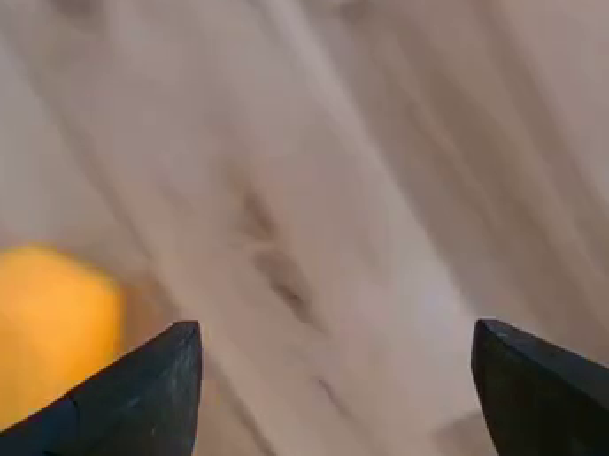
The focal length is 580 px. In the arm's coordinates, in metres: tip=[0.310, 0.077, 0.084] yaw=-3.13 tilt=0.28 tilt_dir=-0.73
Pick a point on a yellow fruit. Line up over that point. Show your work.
Yellow fruit: pixel (32, 322)
Going straight down, the gripper lands at: (380, 256)
Error right in the image ≈ -0.100 m
Error up in the image ≈ -0.015 m
Image right, in the arm's axes = (cos(yaw), sin(yaw)) = (cos(-3.13), sin(-3.13)) = (-1.000, -0.012)
Image up, in the arm's axes = (-sin(yaw), cos(yaw)) = (0.012, -1.000)
Move = error right * image right + error up * image up = -0.100 * (-1.000, -0.012) + (-0.015) * (0.012, -1.000) = (0.100, 0.016) m
Goal = tip + move = (0.310, 0.077) + (0.100, 0.016) = (0.410, 0.093) m
Length of the move = sqrt(0.100^2 + 0.016^2) = 0.101 m
Lined up already (within 0.02 m)? 0.101 >= 0.02, so no
